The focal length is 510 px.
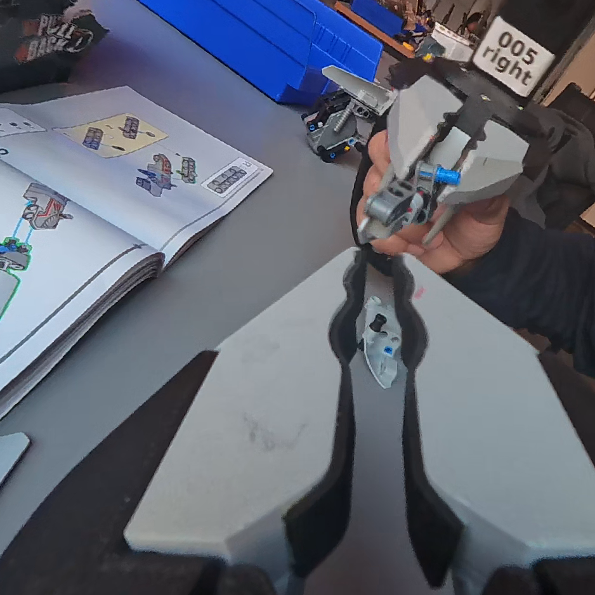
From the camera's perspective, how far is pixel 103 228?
0.230m

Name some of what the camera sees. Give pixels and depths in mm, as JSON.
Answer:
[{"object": "grey table", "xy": [168, 354], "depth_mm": 225}, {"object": "part-built chassis", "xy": [340, 117], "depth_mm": 497}, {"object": "blue pin", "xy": [445, 174], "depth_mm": 178}, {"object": "open instruction booklet", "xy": [4, 255], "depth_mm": 202}]

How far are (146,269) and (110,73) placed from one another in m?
0.263

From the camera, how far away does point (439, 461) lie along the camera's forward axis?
72 millimetres

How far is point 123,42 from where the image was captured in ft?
1.669

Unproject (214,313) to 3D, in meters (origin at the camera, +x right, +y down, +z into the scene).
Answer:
(-0.036, 0.008, 0.259)

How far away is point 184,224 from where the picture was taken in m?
0.291

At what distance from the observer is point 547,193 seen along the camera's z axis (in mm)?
1253

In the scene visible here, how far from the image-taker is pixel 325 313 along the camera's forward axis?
0.346ft

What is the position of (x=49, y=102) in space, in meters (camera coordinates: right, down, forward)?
(-0.145, -0.120, 0.347)

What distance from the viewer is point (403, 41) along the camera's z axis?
281.9 centimetres

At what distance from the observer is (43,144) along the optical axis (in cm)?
29.3
